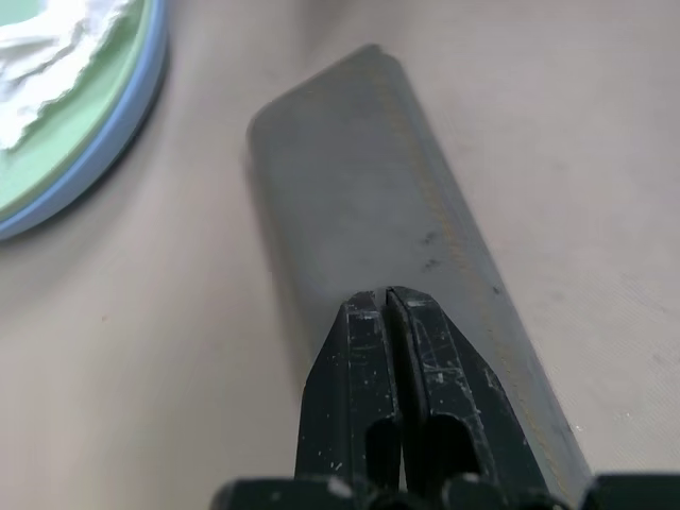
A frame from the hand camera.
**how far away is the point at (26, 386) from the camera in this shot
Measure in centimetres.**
17.6 centimetres

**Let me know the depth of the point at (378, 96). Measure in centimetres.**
15.4 centimetres

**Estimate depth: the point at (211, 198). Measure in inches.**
6.7 inches

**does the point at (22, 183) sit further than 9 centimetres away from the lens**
yes

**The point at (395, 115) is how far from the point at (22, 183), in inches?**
6.7 inches

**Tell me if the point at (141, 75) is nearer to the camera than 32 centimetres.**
yes

